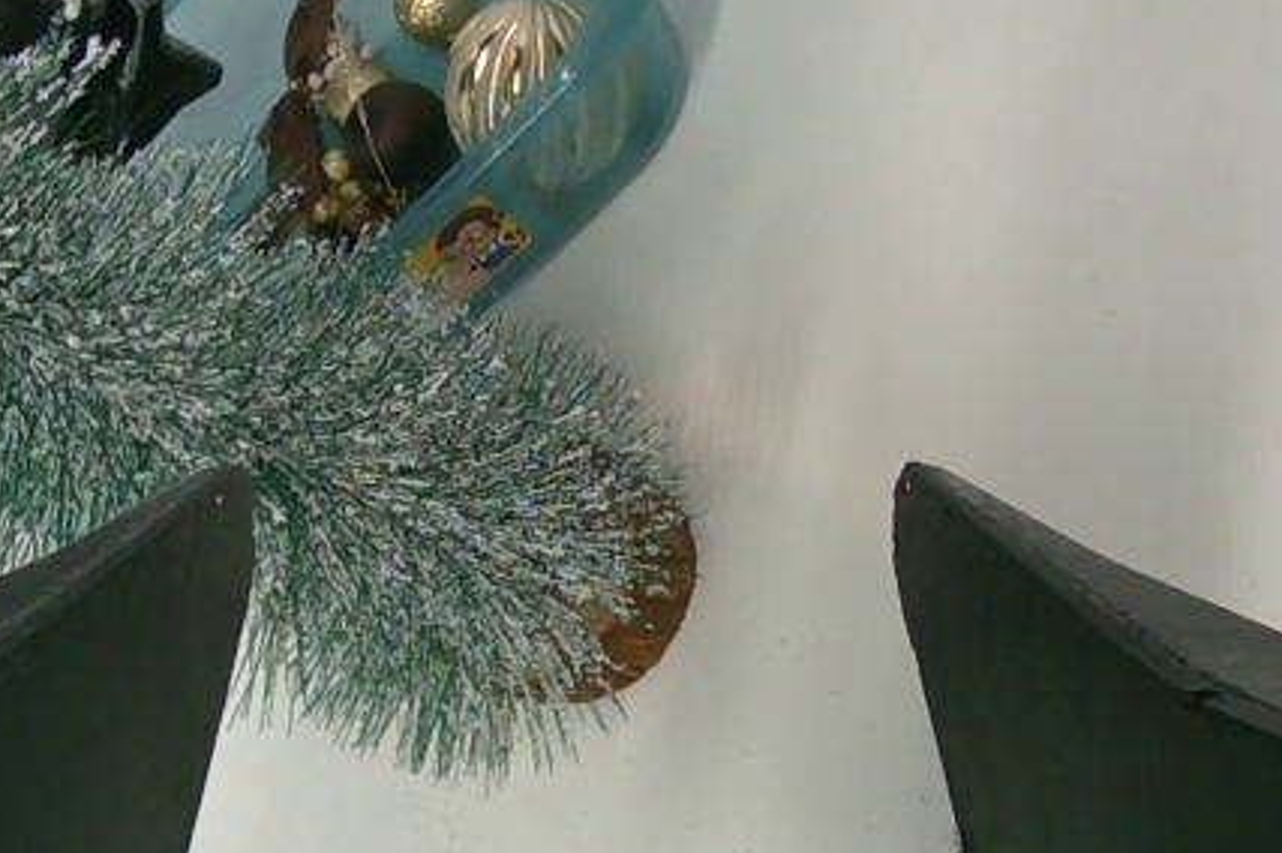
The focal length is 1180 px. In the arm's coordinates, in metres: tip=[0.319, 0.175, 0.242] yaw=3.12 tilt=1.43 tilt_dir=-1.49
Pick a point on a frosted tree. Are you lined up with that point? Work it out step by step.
Frosted tree: pixel (19, 325)
Spot straight below the gripper: (1051, 762)
Error right in the picture: about -0.137 m
Error up in the picture: about 0.068 m
Picture right, in the arm's axes = (cos(yaw), sin(yaw)) = (cos(3.12), sin(3.12)) = (-1.000, 0.022)
Picture up, in the arm's axes = (-sin(yaw), cos(yaw)) = (-0.022, -1.000)
Move = error right * picture right + error up * picture up = -0.137 * (-1.000, 0.022) + 0.068 * (-0.022, -1.000) = (0.136, -0.071) m
New position = tip + move = (0.319, 0.175) + (0.136, -0.071) = (0.455, 0.104) m
Length of the move = sqrt(0.136^2 + (-0.071)^2) = 0.153 m
Lined up (within 0.02 m)? 0.153 >= 0.02, so no
